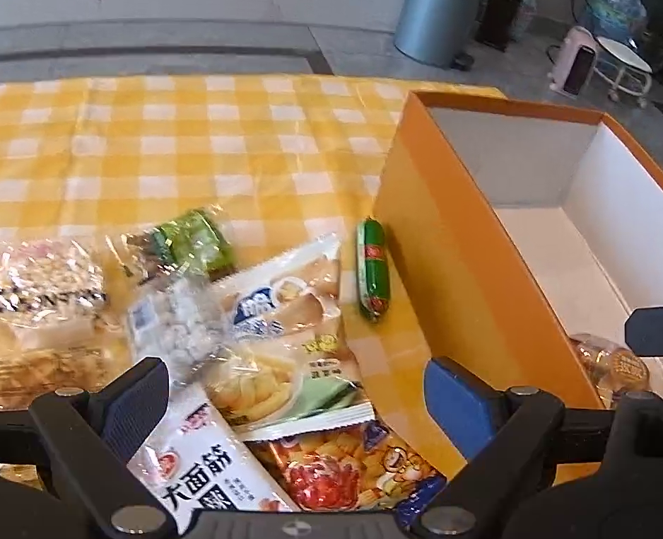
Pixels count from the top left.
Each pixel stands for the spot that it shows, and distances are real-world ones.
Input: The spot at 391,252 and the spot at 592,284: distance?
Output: 19.1 centimeters
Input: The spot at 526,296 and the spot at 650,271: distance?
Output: 22.1 centimeters
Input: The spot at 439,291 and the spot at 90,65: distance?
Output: 127.0 centimeters
